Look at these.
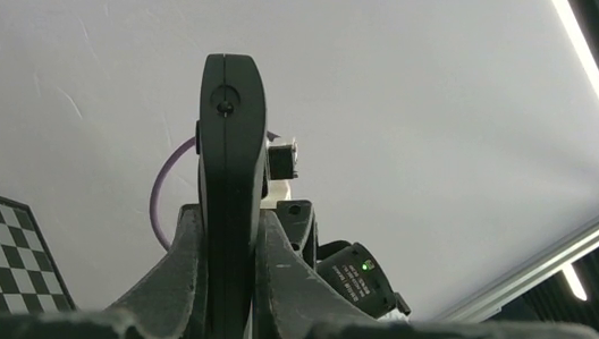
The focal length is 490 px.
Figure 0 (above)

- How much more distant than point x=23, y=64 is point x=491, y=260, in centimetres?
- Point x=491, y=260 is farther from the camera than point x=23, y=64 by 21.9 centimetres.
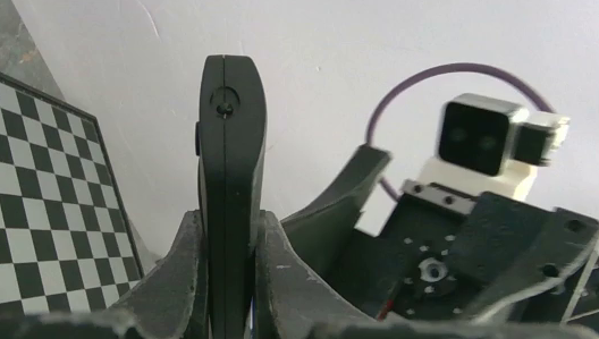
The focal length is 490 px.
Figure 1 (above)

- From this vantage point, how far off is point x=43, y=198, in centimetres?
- The estimated depth of point x=43, y=198 from the camera is 52.1 centimetres.
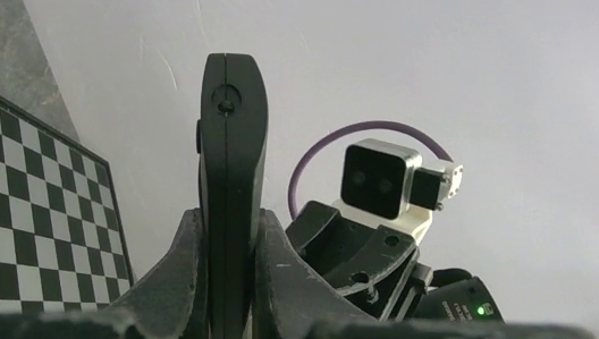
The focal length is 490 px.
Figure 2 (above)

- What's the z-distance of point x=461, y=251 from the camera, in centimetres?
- From the lens, point x=461, y=251 is about 82.1 centimetres away.
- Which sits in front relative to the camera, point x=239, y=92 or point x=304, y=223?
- From the camera's viewpoint, the closer of point x=239, y=92 and point x=304, y=223 is point x=239, y=92.
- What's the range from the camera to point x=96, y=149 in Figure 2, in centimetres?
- Along the camera's viewing axis, point x=96, y=149 in Figure 2 is 76.1 centimetres out.
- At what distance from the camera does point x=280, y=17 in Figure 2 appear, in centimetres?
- The camera is separated from point x=280, y=17 in Figure 2 by 74.1 centimetres.
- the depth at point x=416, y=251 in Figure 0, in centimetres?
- Seen from the camera, point x=416, y=251 in Figure 0 lies at a depth of 88.6 centimetres.
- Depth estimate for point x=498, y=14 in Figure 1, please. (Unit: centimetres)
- The estimated depth of point x=498, y=14 in Figure 1 from the camera is 73.5 centimetres.
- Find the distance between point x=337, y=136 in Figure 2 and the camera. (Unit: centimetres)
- Looking through the camera, point x=337, y=136 in Figure 2 is about 77.1 centimetres away.
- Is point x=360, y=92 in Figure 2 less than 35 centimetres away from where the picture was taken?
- No.
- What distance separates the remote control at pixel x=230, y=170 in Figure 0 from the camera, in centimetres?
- The distance between the camera and the remote control at pixel x=230, y=170 in Figure 0 comes out to 9.4 centimetres.
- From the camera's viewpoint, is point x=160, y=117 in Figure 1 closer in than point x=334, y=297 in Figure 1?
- No.
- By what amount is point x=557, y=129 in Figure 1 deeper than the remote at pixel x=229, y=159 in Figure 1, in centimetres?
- The depth offset of point x=557, y=129 in Figure 1 relative to the remote at pixel x=229, y=159 in Figure 1 is 20.1 centimetres.
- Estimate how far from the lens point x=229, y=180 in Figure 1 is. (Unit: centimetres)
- Along the camera's viewing axis, point x=229, y=180 in Figure 1 is 9.9 centimetres out.
